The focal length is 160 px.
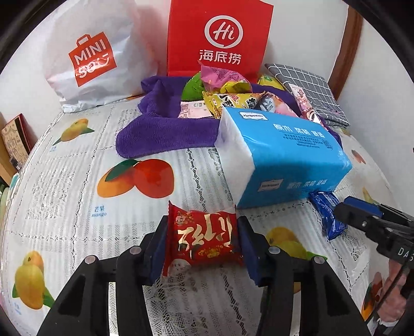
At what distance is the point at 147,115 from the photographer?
6.09 inches

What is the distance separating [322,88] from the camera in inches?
16.14

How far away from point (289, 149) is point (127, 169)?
157 mm

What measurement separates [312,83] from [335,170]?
0.494 m

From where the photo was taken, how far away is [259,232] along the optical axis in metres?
0.129

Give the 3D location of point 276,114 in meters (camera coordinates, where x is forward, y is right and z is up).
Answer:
(0.152, 0.080, 0.072)

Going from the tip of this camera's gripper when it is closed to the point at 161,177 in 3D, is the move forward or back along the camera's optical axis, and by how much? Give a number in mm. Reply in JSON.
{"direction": "forward", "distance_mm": 25}

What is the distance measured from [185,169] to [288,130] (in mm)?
113

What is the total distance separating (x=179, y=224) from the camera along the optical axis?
10.3cm

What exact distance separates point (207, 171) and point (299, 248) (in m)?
0.123

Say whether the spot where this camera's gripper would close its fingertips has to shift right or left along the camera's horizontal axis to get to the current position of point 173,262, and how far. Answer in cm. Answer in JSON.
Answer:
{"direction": "left", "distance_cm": 2.2}

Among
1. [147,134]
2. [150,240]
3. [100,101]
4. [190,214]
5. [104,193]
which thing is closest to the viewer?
[150,240]

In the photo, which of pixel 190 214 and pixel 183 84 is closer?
pixel 190 214

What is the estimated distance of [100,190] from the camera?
0.442 feet

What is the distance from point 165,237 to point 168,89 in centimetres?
29.1

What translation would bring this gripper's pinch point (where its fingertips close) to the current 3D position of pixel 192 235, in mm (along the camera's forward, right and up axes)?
(-32, -7, -2)

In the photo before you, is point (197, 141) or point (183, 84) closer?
point (197, 141)

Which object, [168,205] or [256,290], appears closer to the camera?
[256,290]

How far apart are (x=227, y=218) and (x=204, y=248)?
0.092 feet

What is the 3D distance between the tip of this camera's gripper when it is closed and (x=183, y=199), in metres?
0.028

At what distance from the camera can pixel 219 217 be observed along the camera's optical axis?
0.359ft

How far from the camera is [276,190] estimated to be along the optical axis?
0.421ft

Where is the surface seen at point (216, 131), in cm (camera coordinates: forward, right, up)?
(17.9, 1.4, 5.5)

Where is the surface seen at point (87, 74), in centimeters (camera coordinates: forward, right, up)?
(19.1, -22.3, 20.1)

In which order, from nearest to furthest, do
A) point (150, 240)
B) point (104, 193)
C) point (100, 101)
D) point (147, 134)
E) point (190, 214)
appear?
1. point (150, 240)
2. point (190, 214)
3. point (104, 193)
4. point (147, 134)
5. point (100, 101)

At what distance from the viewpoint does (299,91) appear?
239 millimetres

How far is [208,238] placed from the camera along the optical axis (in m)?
0.098
